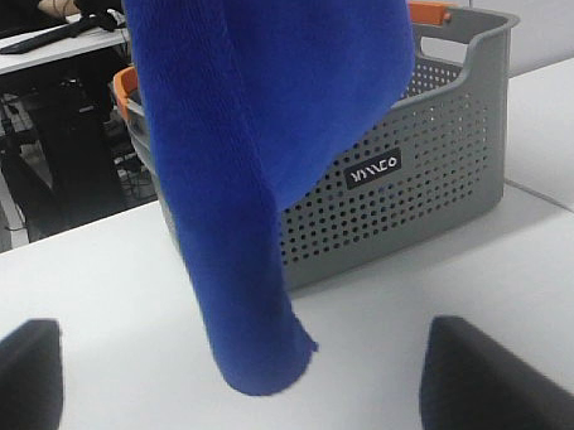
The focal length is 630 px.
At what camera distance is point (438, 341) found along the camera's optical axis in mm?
115

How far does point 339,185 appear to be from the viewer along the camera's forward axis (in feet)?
1.598

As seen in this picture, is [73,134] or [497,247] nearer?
[497,247]

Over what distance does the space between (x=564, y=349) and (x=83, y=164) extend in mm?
1762

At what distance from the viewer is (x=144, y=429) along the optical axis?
1.372 feet

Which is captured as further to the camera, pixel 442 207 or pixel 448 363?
pixel 442 207

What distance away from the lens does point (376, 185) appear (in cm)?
50.0

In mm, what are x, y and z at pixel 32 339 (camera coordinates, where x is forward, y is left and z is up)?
(102, 42, -21)

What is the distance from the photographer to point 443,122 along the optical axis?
0.498m

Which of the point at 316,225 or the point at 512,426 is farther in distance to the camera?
the point at 316,225

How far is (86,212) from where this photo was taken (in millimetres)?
2032

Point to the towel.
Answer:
(254, 109)

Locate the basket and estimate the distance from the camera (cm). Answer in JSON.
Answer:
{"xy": [432, 170], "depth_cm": 51.5}

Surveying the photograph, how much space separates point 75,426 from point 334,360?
18.5 centimetres

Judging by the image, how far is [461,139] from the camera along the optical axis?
514 mm

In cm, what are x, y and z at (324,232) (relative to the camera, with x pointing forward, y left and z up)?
(50.3, -3.0, -1.4)

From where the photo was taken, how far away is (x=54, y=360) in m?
0.113

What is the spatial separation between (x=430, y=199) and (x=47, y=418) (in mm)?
451

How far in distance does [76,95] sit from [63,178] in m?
0.274
